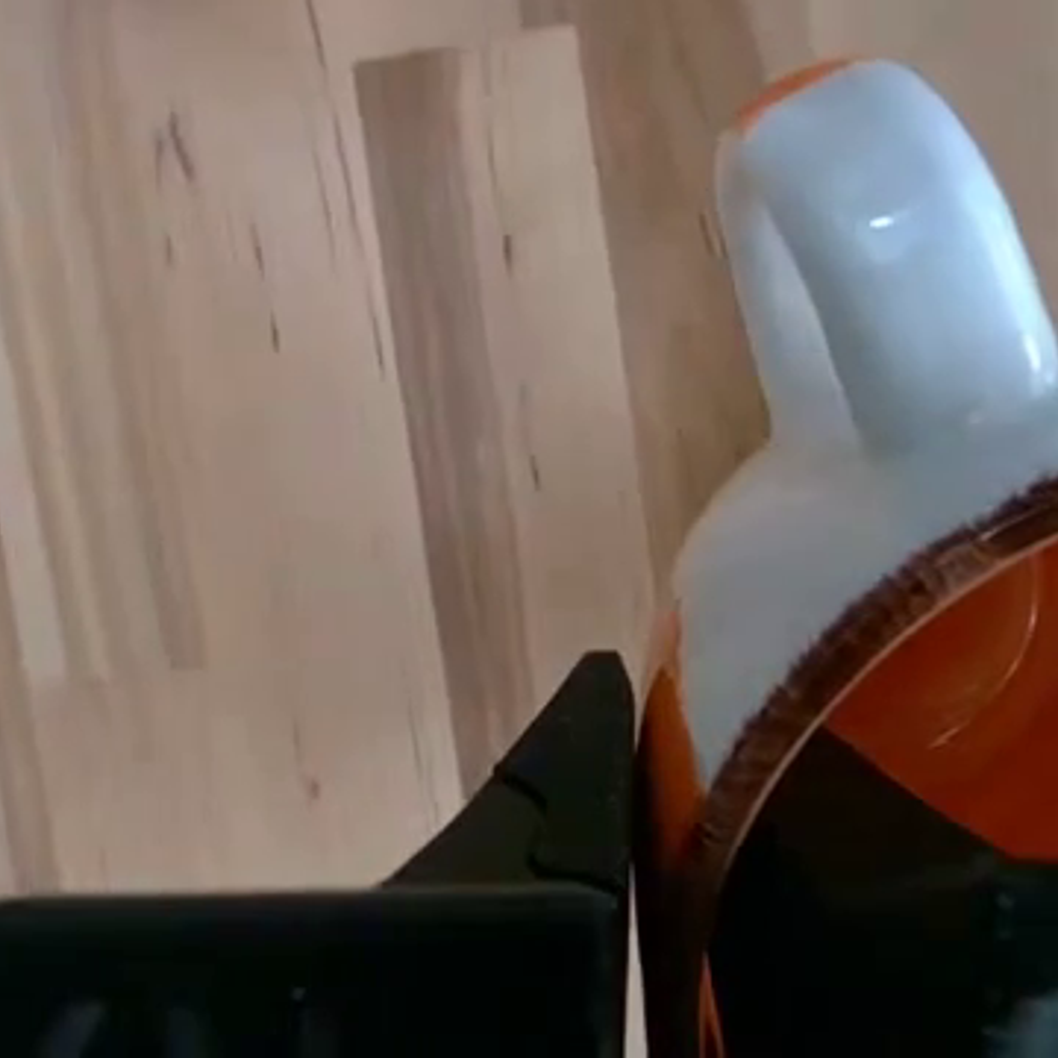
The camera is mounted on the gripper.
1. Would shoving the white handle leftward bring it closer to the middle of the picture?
yes
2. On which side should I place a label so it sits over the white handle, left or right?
right
